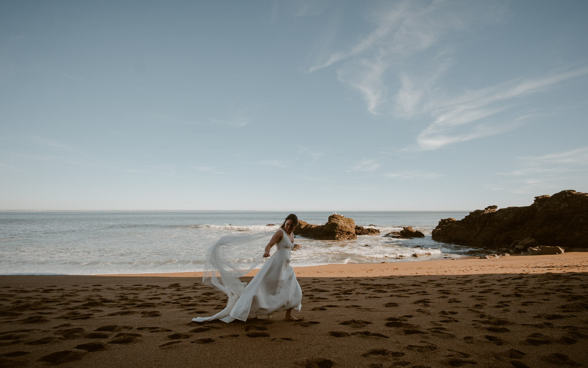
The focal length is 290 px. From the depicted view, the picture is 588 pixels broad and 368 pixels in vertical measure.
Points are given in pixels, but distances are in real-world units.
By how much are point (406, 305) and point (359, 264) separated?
8352 millimetres

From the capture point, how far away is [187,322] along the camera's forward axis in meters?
4.69

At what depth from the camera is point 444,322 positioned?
454cm

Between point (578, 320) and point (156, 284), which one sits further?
point (156, 284)

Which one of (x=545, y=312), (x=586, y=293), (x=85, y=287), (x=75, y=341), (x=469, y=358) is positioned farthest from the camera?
(x=85, y=287)

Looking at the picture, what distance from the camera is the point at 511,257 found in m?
14.9

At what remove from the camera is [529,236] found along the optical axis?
19000 millimetres

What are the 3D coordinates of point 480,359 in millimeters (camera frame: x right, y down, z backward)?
(2067, 1946, -3180)

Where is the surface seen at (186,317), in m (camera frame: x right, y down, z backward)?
(-1.89, 2.36, -5.06)

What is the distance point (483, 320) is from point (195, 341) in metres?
4.33

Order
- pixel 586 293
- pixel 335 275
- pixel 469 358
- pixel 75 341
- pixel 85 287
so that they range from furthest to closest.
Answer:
pixel 335 275
pixel 85 287
pixel 586 293
pixel 75 341
pixel 469 358

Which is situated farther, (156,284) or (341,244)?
(341,244)

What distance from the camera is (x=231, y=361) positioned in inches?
128

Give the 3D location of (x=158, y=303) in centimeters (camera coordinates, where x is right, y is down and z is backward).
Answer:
(-300, 264, -634)

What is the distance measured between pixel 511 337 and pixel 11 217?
327ft

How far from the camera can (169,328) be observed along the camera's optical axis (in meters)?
4.41

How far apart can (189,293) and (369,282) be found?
532 cm

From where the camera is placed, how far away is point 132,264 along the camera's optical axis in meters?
13.4

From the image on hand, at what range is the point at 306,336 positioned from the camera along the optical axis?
4.05 m

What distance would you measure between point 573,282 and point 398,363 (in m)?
7.28

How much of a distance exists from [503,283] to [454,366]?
6.16m

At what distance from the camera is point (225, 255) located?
539 cm
